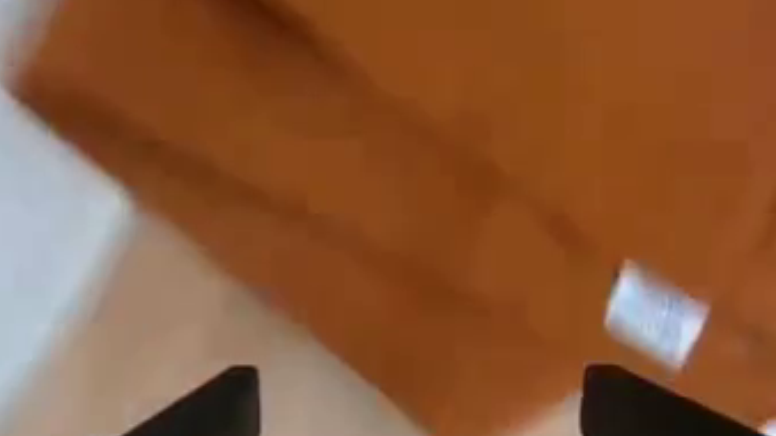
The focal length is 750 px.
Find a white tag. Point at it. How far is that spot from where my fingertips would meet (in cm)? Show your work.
Where the fingertips would meet: at (421, 389), depth ~ 10.9 cm
White tag: at (653, 315), depth ~ 18.3 cm
Ahead = object depth - fingertip depth = 18.3 - 10.9 = 7.4 cm
Right of the fingertips ~ 6.4 cm
Down from the fingertips ~ -0.5 cm
Total distance = sqrt(ahead**2 + right**2 + down**2) = sqrt(7.4**2 + 6.4**2 + (-0.5)**2) = 9.8 cm
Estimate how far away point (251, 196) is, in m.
0.161
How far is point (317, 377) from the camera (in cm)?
17.5
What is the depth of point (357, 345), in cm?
17.1
